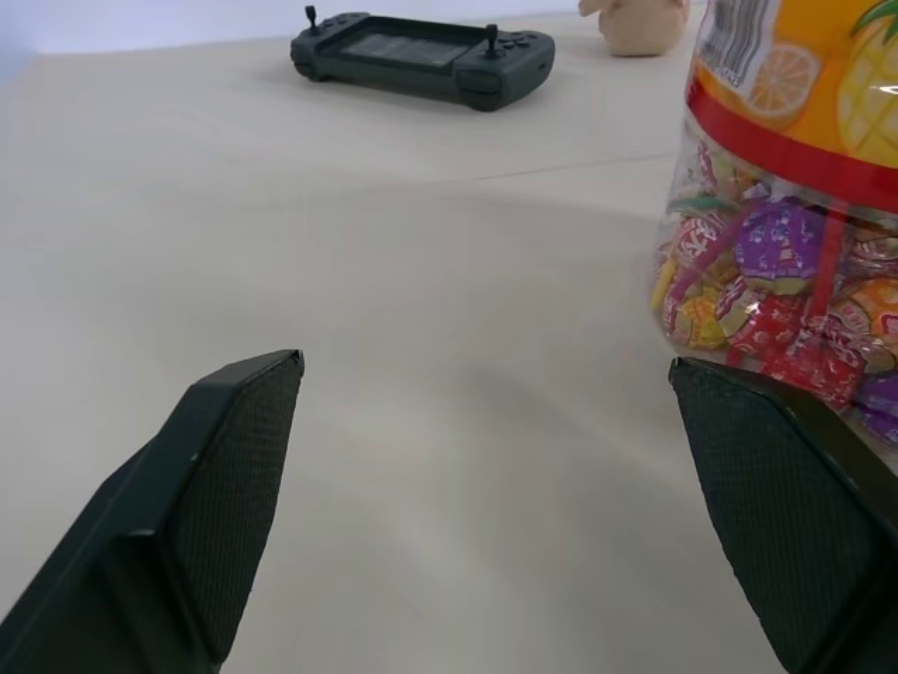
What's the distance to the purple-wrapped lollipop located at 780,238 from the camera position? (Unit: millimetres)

~141 mm.

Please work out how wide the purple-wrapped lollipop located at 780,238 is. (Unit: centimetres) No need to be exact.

~2 cm.

